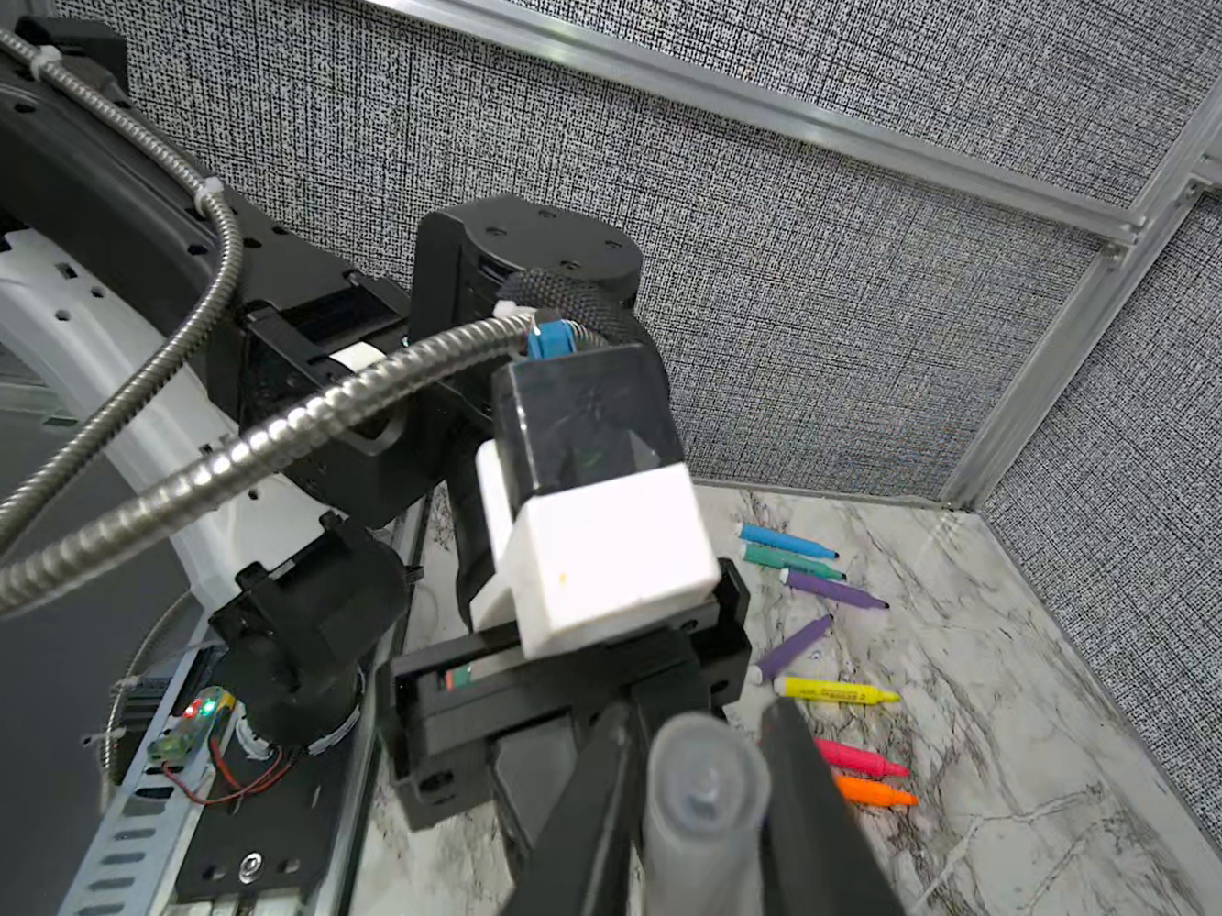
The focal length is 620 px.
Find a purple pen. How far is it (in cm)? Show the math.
Position in the image: (839, 591)
Edges: (780, 575), (889, 607)
Span in the image = √((889 − 780)² + (607 − 575)²) = 114 px
Physical span ≈ 12.3 cm
Depth = focal length × physical span ÷ span in the image = 620 × 12.3 ÷ 114 = 66.9 cm
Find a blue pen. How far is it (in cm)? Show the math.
Position in the image: (759, 535)
Edges: (739, 529), (837, 556)
Span in the image = √((837 − 739)² + (556 − 529)²) = 102 px
Physical span ≈ 11.6 cm
Depth = focal length × physical span ÷ span in the image = 620 × 11.6 ÷ 102 = 70.5 cm
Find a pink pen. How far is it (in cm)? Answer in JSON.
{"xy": [875, 767], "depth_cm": 50.4}
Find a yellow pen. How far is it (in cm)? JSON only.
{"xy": [851, 691], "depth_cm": 55.3}
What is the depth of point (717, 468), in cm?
83.1
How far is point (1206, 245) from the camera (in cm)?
68.2
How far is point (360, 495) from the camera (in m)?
0.225
